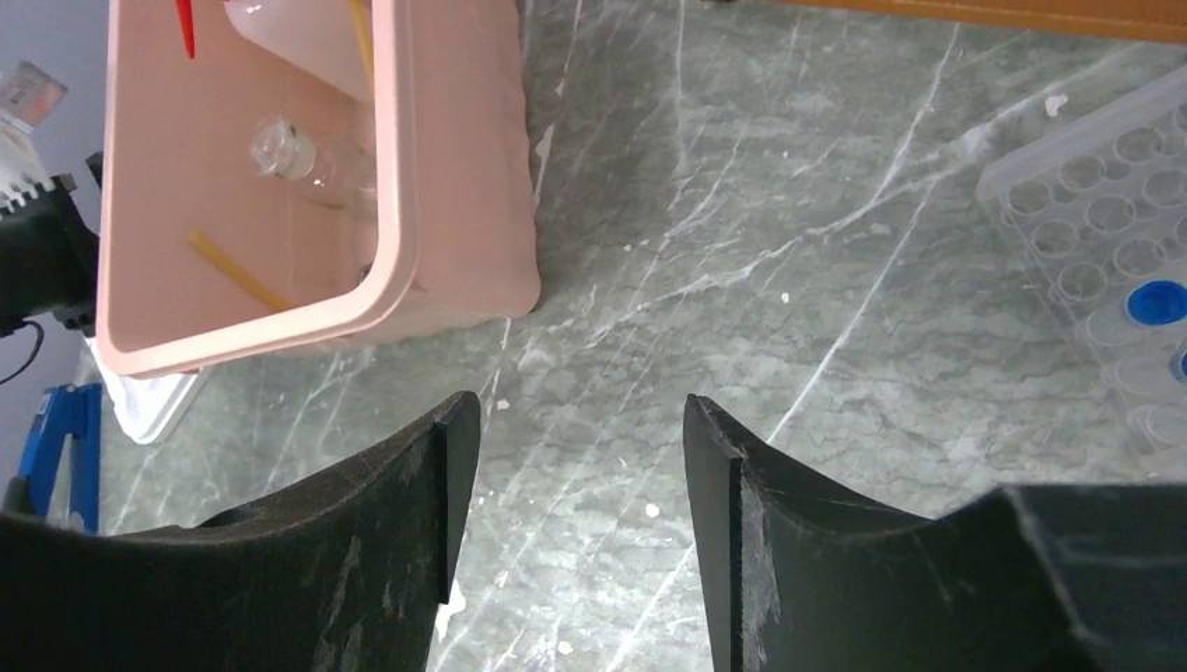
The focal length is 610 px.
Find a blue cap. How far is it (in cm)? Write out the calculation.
Location: (1155, 304)
Edge pixels: (1156, 280), (1156, 325)
Size in pixels = 325 - 280 = 45 px
Actual size ≈ 1.3 cm
Distance = focal length × actual size / size in pixels = 610 × 1.3 / 45 = 17.6 cm
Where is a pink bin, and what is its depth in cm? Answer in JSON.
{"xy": [447, 251], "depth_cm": 26.6}
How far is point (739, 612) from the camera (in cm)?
8.7
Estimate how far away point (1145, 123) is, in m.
0.226
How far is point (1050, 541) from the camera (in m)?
0.033
